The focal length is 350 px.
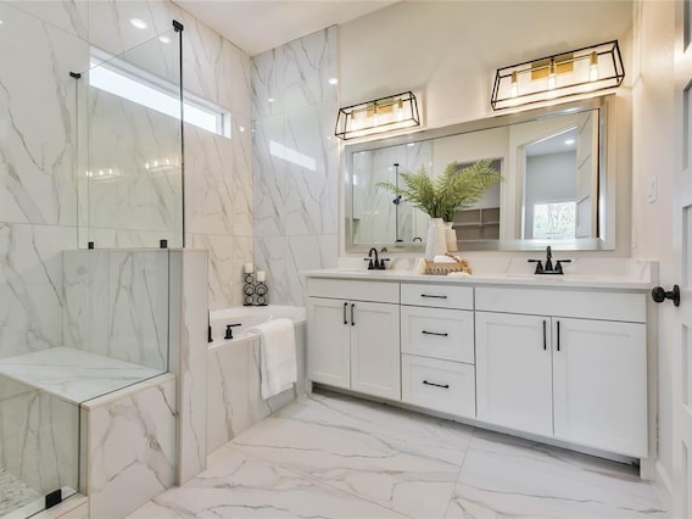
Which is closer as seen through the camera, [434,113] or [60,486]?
[60,486]

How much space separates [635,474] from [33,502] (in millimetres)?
2499

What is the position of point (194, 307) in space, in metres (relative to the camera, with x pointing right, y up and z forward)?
(-0.73, -0.23, 1.64)

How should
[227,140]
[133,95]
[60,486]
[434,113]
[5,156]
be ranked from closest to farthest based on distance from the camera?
[60,486]
[5,156]
[133,95]
[434,113]
[227,140]

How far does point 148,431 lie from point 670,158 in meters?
2.40

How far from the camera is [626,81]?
202 centimetres

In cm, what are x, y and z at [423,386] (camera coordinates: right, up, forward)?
(46, -77, 210)

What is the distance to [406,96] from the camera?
268 centimetres

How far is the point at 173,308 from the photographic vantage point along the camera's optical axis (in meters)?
1.61

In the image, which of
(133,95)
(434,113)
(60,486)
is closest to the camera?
(60,486)

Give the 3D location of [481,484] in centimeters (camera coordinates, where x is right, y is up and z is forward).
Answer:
(61, -101, 157)

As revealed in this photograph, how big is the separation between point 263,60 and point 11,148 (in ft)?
7.24

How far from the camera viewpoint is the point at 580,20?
2129mm

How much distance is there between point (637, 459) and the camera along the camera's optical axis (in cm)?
168

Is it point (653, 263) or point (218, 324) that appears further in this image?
point (218, 324)

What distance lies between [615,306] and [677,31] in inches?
44.2

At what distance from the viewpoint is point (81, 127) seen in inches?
84.3

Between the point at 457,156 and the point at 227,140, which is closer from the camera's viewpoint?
the point at 457,156

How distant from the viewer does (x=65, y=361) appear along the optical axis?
182 cm

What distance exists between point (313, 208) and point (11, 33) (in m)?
2.10

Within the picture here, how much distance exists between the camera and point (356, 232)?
115 inches

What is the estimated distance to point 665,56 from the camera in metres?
1.44

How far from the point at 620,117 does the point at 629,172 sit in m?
0.33
